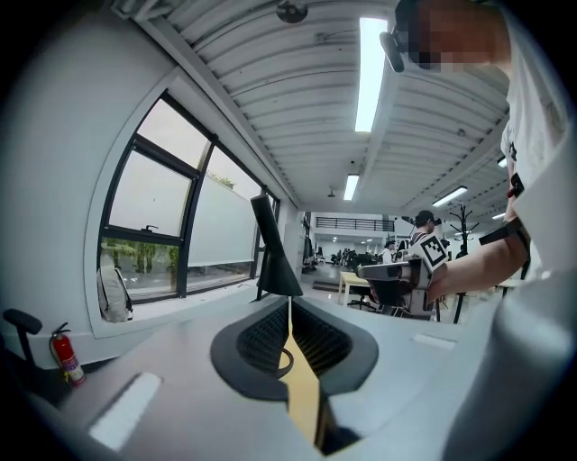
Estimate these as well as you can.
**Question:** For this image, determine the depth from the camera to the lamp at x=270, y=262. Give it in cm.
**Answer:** 32 cm

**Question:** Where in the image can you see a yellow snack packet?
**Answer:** not in view

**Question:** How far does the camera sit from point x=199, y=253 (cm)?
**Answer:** 163 cm

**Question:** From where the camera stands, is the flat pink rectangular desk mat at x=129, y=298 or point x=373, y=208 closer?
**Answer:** not in the image

